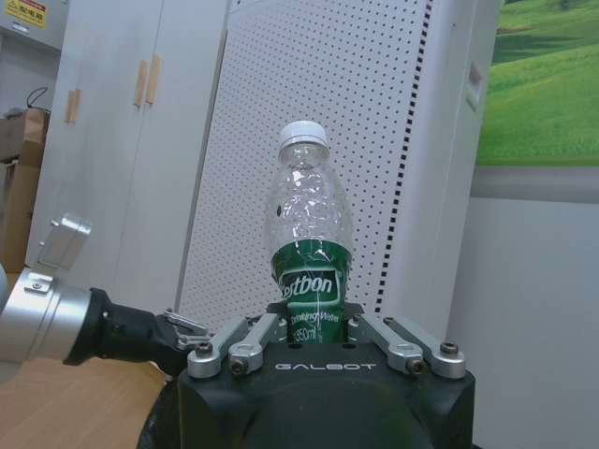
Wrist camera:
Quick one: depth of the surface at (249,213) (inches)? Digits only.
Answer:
30.0
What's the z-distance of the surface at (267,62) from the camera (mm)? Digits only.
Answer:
780
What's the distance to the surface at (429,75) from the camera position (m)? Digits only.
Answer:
0.555
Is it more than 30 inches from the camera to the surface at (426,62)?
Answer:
No.
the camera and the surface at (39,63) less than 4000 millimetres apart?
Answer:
Yes.
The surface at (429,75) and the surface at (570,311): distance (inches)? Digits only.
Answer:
25.6
